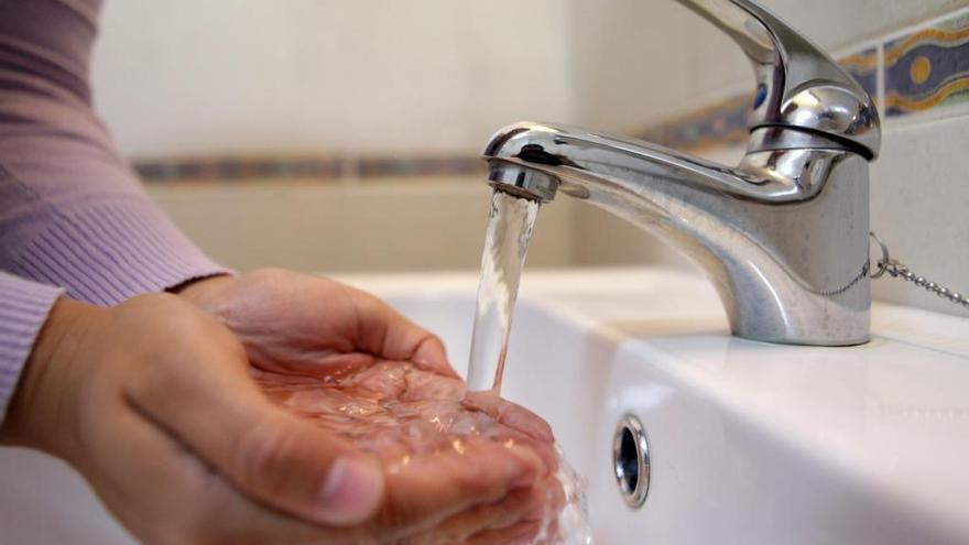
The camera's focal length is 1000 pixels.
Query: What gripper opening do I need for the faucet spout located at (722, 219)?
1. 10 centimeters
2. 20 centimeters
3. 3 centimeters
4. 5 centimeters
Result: 4
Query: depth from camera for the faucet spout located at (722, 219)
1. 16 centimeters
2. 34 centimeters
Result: 2
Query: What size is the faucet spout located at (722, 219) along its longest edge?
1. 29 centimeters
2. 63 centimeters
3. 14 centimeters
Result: 3
